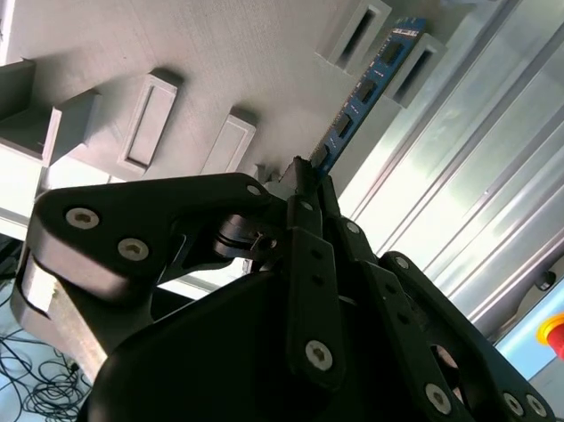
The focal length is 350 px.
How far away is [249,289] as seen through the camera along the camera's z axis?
0.08m

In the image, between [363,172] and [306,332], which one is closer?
[306,332]

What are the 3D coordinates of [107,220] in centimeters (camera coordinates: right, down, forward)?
(-3.9, 0.2, 7.8)

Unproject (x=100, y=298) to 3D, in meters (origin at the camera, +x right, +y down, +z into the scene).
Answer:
(-0.037, 0.018, 0.071)

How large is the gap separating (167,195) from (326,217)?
61mm

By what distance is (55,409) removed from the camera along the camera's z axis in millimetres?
1519

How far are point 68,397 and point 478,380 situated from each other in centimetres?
186.1

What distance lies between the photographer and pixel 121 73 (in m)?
0.19

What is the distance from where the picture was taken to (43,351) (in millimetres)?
1358

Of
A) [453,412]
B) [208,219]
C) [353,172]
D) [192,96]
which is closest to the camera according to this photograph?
[453,412]

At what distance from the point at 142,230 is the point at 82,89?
160 mm

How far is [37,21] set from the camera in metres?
0.18

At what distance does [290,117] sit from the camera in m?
0.21

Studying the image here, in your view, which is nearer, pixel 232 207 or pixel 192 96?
pixel 232 207

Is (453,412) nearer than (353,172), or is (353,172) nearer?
(453,412)

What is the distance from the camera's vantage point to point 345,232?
4.89 inches

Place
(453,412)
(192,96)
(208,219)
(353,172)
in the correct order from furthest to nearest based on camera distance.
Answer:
(353,172) → (192,96) → (208,219) → (453,412)

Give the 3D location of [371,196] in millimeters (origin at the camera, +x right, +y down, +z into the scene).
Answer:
(63, -10, 249)

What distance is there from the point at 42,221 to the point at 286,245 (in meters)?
0.06

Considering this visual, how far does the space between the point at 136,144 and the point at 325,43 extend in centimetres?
12.2

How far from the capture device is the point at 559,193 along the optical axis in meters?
0.25

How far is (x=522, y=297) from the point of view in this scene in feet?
0.99

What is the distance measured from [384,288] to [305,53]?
14.7 centimetres
